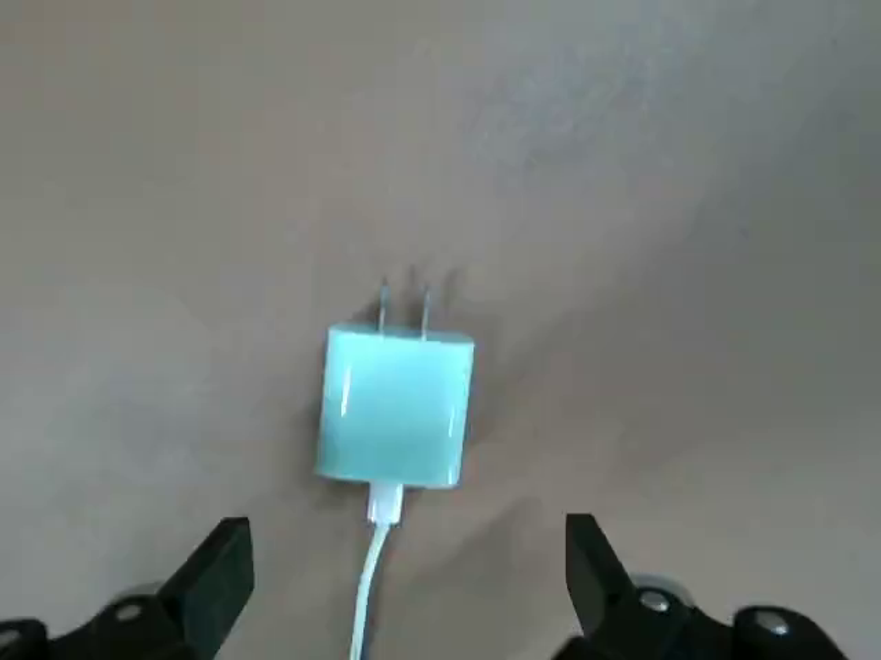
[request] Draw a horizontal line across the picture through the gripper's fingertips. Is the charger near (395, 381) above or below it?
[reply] above
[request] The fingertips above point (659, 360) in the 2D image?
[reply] no
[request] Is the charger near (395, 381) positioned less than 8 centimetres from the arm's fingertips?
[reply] yes
